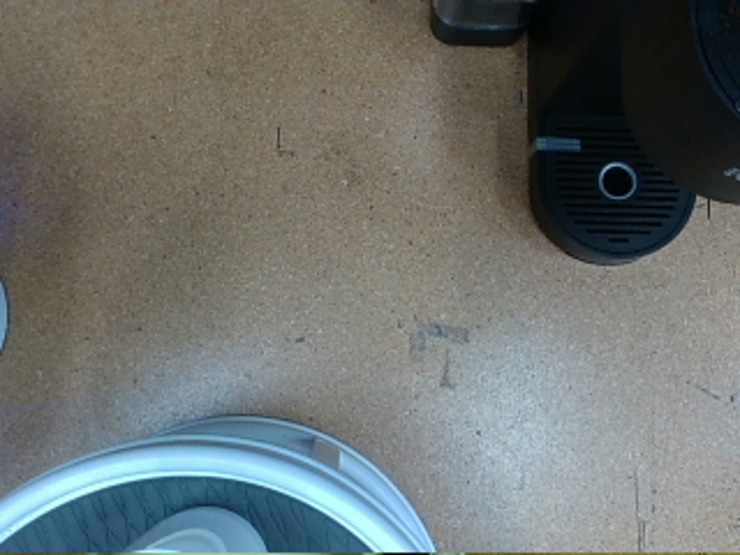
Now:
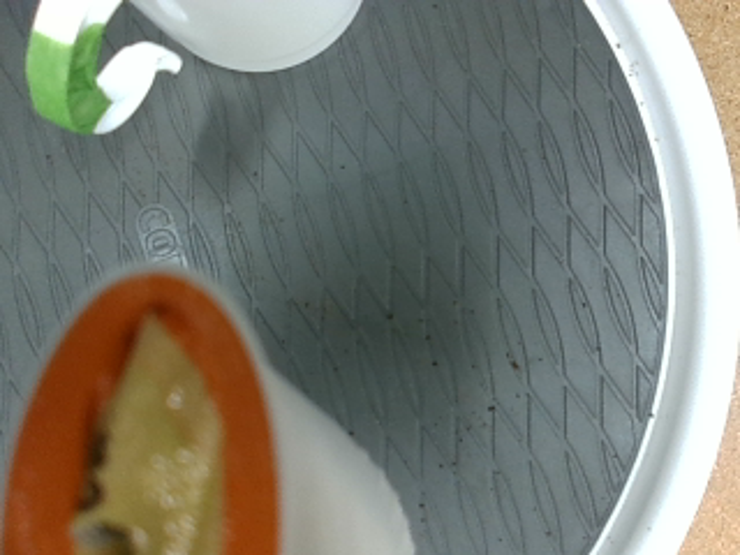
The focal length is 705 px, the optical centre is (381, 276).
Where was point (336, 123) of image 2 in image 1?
out of view
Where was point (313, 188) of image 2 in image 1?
out of view
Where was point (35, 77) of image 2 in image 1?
out of view
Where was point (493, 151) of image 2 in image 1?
out of view
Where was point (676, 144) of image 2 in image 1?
out of view
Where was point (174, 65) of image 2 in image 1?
out of view
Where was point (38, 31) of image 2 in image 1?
out of view
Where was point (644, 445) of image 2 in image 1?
out of view
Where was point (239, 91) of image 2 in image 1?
out of view
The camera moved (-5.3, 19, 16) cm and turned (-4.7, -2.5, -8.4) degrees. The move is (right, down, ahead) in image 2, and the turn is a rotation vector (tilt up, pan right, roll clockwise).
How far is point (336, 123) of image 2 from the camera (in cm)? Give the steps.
Match in image 1: out of view, so can't triangulate
Estimated depth ≈ 19.6 cm
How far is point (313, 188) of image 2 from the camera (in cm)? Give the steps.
Match in image 1: out of view, so can't triangulate
Estimated depth ≈ 19.5 cm
